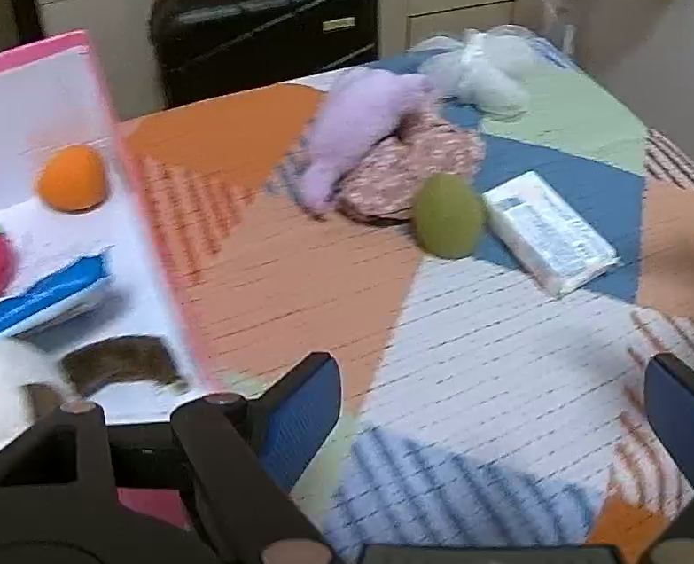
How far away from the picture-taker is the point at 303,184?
392mm

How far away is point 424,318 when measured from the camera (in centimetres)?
35.0

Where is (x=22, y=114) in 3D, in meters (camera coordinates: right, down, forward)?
(-0.207, -0.096, 0.370)

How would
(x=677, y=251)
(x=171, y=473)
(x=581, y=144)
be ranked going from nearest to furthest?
(x=171, y=473) < (x=677, y=251) < (x=581, y=144)

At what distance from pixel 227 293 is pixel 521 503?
190 millimetres

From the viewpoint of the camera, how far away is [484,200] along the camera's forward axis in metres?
0.381

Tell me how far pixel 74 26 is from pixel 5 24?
0.288m

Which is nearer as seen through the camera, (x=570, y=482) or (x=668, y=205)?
(x=570, y=482)

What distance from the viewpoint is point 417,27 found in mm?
1264

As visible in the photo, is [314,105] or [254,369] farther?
[314,105]

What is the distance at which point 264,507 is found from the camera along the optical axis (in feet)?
0.246

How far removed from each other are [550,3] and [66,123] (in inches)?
43.81

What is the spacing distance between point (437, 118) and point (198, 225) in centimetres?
16.4

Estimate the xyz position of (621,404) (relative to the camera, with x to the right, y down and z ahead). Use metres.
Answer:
(0.134, 0.064, 0.306)

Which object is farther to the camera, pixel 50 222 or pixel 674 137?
pixel 674 137

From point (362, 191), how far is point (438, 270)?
6.3cm

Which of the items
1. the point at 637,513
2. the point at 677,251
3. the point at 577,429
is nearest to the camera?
the point at 637,513

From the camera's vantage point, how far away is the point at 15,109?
36.5 cm

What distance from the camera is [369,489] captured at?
28.7cm

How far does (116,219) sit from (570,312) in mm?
278

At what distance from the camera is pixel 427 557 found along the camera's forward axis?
0.062 metres

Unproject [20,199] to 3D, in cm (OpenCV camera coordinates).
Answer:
(-22.4, -4.8, 40.8)

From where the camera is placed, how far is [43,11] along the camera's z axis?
3.192 feet
